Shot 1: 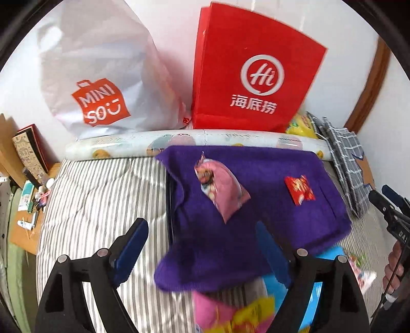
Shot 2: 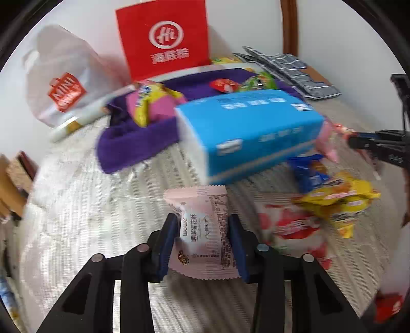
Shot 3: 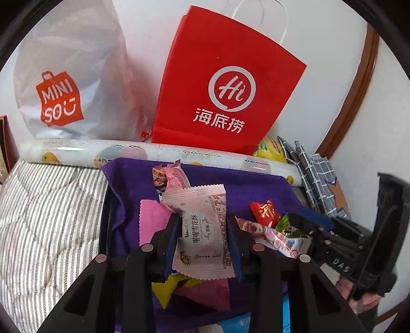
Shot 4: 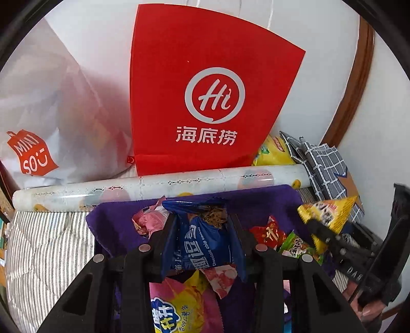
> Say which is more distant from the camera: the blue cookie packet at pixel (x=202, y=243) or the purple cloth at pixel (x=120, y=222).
the purple cloth
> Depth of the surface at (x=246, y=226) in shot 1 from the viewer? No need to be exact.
Somewhere near 22 centimeters.
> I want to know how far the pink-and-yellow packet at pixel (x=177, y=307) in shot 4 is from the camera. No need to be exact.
9 centimeters or so.
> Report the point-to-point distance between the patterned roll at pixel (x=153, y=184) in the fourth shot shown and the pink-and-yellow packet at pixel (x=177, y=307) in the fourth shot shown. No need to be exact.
16 centimeters or so.
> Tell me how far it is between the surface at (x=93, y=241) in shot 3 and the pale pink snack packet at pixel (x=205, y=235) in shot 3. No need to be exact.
~14 centimeters
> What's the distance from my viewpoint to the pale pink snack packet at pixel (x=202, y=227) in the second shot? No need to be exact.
Close to 10 centimeters.
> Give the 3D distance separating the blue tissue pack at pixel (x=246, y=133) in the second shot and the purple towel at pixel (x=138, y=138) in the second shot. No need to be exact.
Somewhere around 12 centimeters.
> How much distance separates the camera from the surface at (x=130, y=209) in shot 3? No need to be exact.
I'd say 18 centimeters.
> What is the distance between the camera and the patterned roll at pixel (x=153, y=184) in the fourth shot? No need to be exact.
Depth: 21 centimeters.
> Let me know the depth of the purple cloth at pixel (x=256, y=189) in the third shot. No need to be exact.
Maybe 29 centimeters.
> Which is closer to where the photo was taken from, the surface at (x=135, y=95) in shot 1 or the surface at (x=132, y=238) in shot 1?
The surface at (x=132, y=238) in shot 1 sits closer.
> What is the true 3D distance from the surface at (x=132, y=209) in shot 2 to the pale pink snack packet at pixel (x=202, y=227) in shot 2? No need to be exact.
It comes to 8 centimeters.
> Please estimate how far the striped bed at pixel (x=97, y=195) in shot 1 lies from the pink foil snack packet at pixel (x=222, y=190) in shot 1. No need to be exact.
About 20 centimeters.
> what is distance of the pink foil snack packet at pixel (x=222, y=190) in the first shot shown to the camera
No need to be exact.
It's 20 centimeters away.
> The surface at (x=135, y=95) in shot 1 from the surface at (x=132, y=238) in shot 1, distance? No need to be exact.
21 centimeters or so.
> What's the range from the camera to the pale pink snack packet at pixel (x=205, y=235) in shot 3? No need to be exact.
It's about 11 centimeters away.
